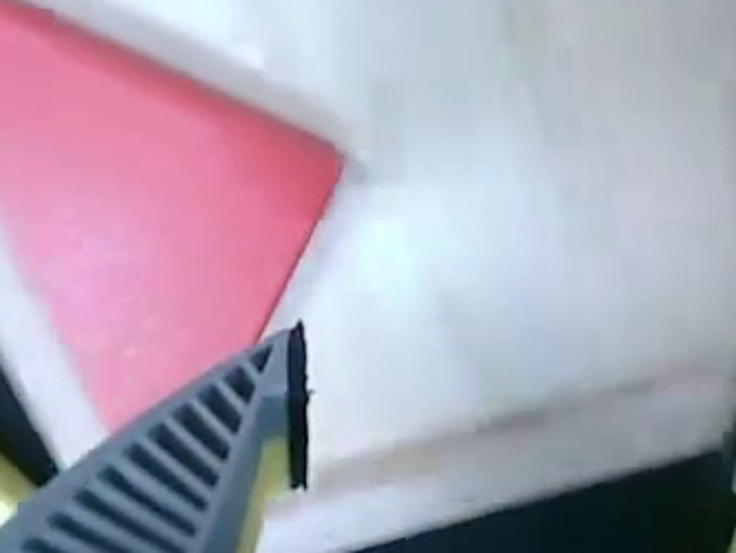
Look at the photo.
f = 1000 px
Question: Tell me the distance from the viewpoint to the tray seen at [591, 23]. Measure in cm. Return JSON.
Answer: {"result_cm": 13.5}

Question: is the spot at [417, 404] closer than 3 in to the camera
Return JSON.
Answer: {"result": false}

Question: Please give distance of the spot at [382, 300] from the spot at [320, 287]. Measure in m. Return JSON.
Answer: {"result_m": 0.010}

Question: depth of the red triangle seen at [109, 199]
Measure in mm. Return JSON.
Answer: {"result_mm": 138}

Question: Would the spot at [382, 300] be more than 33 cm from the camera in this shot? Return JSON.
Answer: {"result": false}

